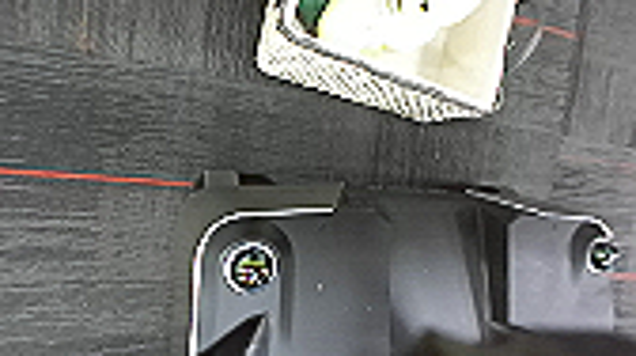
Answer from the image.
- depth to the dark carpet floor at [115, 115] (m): 0.532
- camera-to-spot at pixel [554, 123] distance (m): 0.864
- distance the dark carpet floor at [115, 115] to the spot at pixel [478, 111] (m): 0.596
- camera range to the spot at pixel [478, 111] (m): 0.578
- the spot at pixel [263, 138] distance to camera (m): 0.619
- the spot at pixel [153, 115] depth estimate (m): 0.551
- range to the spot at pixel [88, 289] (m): 0.552
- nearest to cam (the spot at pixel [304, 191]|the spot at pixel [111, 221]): spot at pixel [304, 191]
